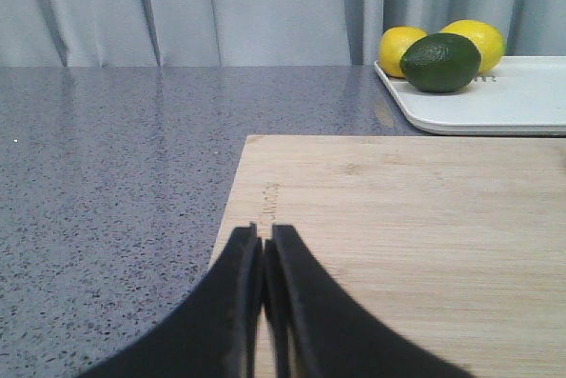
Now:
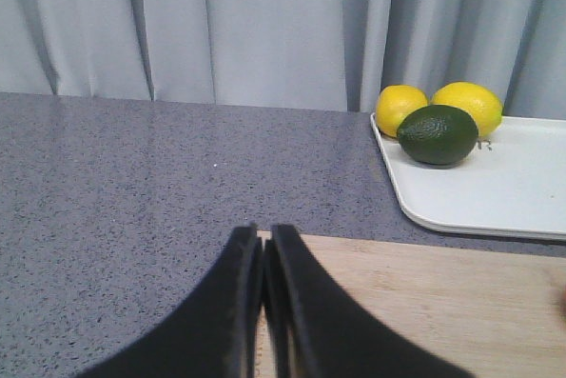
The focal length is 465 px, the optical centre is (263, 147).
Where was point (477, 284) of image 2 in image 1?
[487, 159]
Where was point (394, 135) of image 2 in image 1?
[399, 73]
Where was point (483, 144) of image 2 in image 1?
[487, 78]
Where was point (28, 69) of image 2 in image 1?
[38, 43]
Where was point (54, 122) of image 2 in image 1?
[65, 84]
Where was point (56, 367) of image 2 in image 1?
[76, 237]
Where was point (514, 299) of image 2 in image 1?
[526, 167]
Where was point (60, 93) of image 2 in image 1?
[69, 65]
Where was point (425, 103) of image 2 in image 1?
[427, 38]
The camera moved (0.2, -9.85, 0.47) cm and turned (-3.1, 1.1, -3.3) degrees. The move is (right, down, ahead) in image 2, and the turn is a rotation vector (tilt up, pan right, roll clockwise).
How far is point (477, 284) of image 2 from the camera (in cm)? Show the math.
Same point in image 1: (487, 159)
Lens distortion: small
Without the rotation = (487, 159) rotated by (3.1, -1.1, 3.3) degrees = (476, 146)
Parallax in y = 146 - 284 = -138 px
Pixels from centre = 146 - 147 = -1 px
Depth = (focal length * move down - pixels from centre * move ahead) / parallax = (465 * (-9.85) - (-1) * 0.47) / (-138) = (-4580.25 - (-0.47)) / (-138) = -4579.78 / (-138) = 33.2 cm
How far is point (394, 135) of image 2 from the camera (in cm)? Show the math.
Same point in image 1: (399, 73)
Lens distortion: small
Without the rotation = (399, 73) rotated by (3.1, -1.1, 3.3) degrees = (395, 55)
Parallax in y = 55 - 135 = -80 px
Pixels from centre = 55 - 147 = -92 px
Depth = (focal length * move down - pixels from centre * move ahead) / parallax = (465 * (-9.85) - (-92) * 0.47) / (-80) = (-4580.25 - (-43.24)) / (-80) = -4537.01 / (-80) = 56.7 cm
